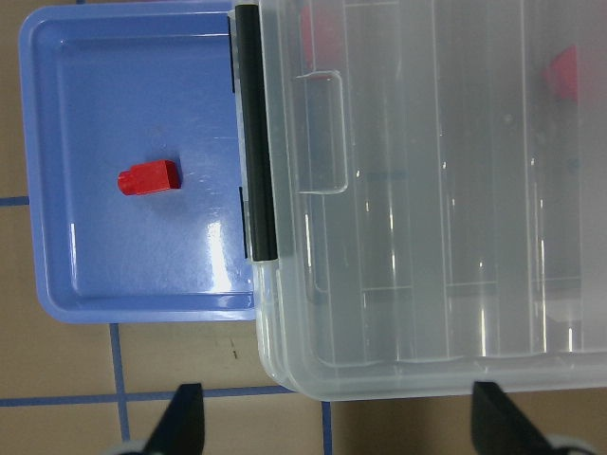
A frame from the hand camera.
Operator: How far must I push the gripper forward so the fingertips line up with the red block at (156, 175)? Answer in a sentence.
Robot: In the pointing direction, the distance still to close between the jaws and the red block at (156, 175) is 306 millimeters.
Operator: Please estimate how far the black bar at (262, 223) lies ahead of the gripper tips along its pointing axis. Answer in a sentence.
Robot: The gripper's remaining advance to be level with the black bar at (262, 223) is 156 millimeters.
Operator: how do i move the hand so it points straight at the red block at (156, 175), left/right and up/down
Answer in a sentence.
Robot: The in-plane displacement between the gripper axis and the red block at (156, 175) amounts to 168 millimeters to the left and 81 millimeters up.
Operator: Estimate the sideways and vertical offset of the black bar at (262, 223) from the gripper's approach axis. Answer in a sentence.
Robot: To line the gripper up with the black bar at (262, 223) in its own frame, it should move 43 millimeters to the left and 46 millimeters up.
